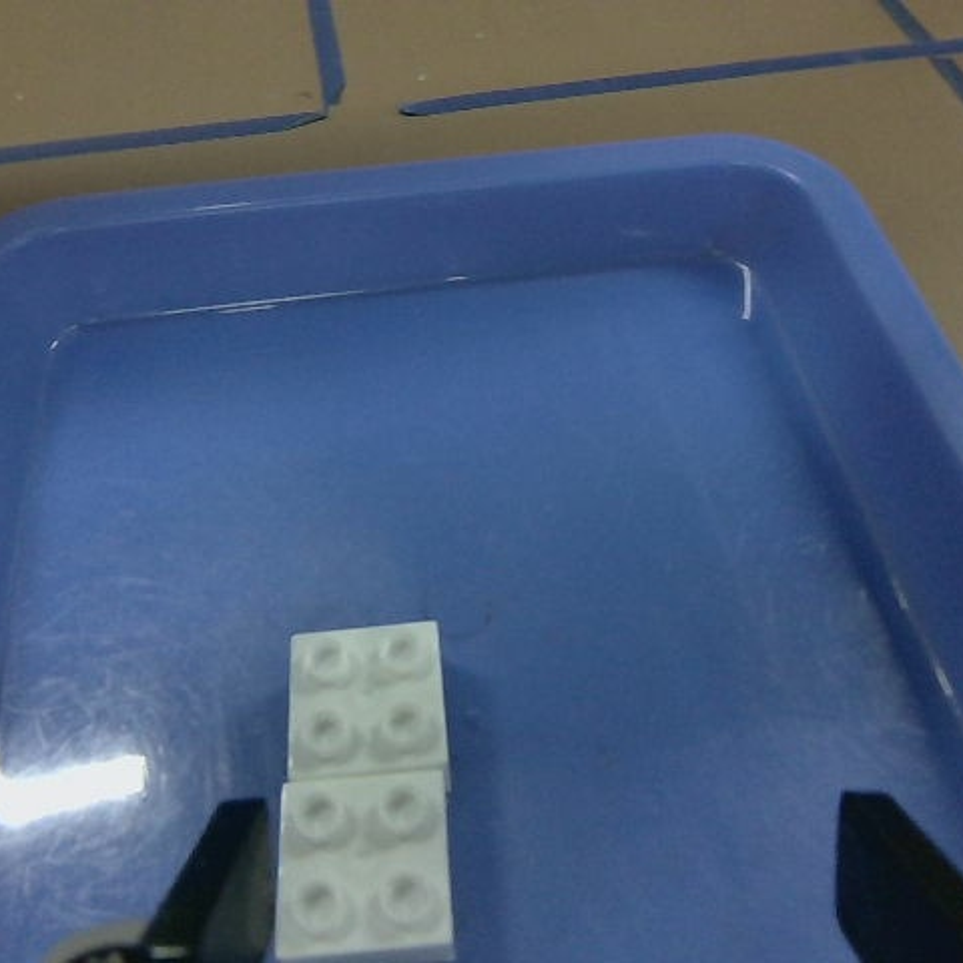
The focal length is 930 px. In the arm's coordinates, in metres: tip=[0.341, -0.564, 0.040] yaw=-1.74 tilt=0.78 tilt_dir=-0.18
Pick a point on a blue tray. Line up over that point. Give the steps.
Blue tray: pixel (624, 412)
Where the gripper would land: (536, 885)
Error right in the image: about 0.031 m
Error up in the image: about 0.126 m
Image right, in the arm's axes = (cos(yaw), sin(yaw)) = (cos(-1.74), sin(-1.74)) = (-0.168, -0.986)
Image up, in the arm's axes = (-sin(yaw), cos(yaw)) = (0.986, -0.168)
Move = error right * image right + error up * image up = 0.031 * (-0.168, -0.986) + 0.126 * (0.986, -0.168) = (0.119, -0.052) m
New position = tip + move = (0.341, -0.564) + (0.119, -0.052) = (0.460, -0.616) m
Distance to move = sqrt(0.119^2 + (-0.052)^2) = 0.130 m
Lined up before moving (within 0.02 m)? 0.130 >= 0.02, so no
